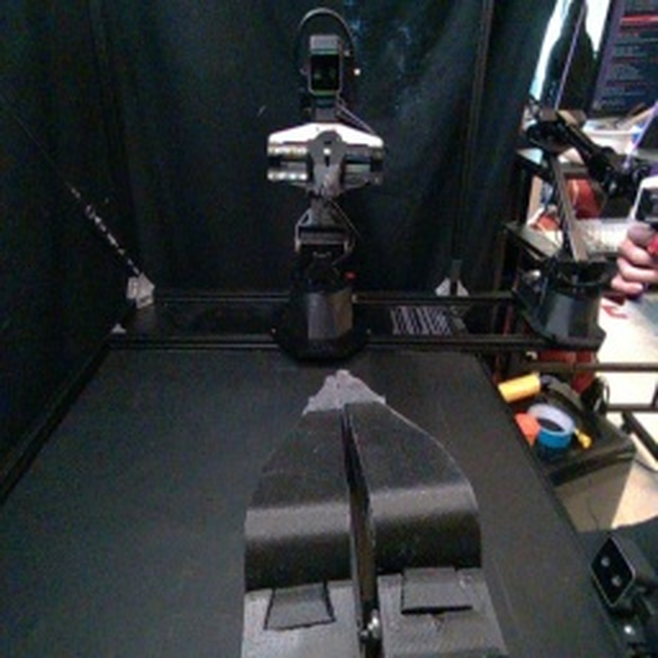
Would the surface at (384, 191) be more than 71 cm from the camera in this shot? Yes.
